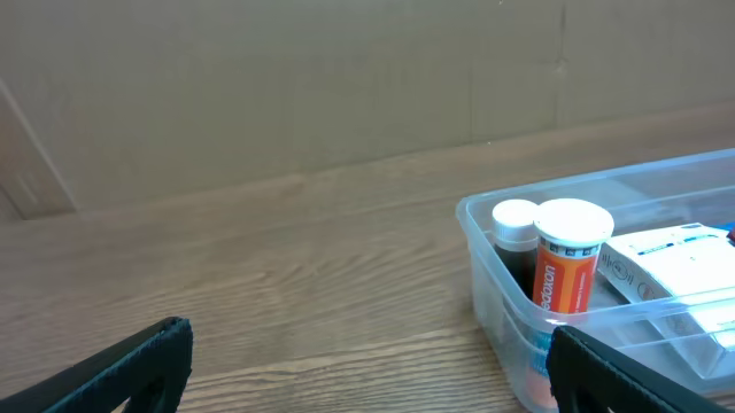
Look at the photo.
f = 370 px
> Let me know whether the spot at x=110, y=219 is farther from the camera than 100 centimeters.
No.
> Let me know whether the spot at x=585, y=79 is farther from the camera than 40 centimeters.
Yes.
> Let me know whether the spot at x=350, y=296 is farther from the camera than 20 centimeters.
Yes.
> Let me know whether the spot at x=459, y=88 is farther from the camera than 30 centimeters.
Yes.
